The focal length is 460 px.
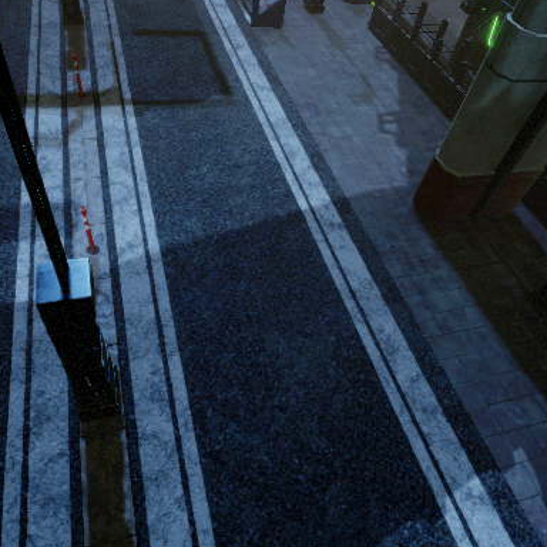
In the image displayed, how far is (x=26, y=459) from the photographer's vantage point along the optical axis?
537 centimetres

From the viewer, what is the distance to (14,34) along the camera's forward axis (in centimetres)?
1163

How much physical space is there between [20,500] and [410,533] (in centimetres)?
459

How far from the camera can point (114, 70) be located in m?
11.2

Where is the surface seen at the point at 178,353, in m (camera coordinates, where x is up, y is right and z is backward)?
(-1.17, -1.38, -6.57)

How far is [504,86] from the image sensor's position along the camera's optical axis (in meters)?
7.07

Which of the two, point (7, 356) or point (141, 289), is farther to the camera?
point (141, 289)

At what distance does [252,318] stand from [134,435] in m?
2.43

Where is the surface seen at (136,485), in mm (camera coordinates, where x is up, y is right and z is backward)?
(-2545, -1657, -5405)

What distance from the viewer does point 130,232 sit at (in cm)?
791

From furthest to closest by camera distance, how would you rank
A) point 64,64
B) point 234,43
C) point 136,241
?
point 234,43 → point 64,64 → point 136,241

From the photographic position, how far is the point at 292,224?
8655mm

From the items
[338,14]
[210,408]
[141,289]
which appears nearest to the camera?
[210,408]

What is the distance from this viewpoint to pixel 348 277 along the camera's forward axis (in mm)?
8013

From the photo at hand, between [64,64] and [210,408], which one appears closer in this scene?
[210,408]

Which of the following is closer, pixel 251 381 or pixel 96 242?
pixel 251 381

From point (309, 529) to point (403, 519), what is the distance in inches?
46.9

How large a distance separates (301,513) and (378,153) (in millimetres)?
7896

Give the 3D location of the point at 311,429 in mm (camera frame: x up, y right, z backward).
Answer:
(-2114, 502, -6154)

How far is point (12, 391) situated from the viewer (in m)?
5.86

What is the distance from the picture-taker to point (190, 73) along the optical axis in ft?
38.2

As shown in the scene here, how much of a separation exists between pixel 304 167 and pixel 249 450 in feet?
20.1

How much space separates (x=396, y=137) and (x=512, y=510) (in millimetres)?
8208
